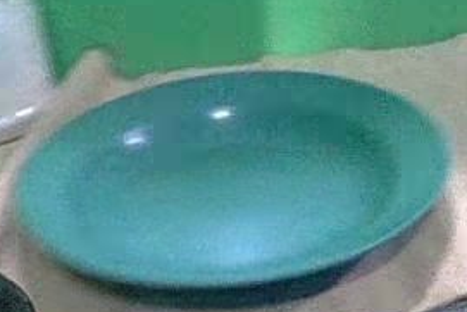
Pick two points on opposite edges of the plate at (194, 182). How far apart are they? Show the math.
Physical size ≈ 22.2 cm
Opposite edges: (17, 192), (447, 168)
Apparent size = sqrt((447 - 17)^2 + (192 - 168)^2) = 431 px
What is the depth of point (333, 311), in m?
0.304
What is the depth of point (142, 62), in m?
0.560
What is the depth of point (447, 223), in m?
0.348
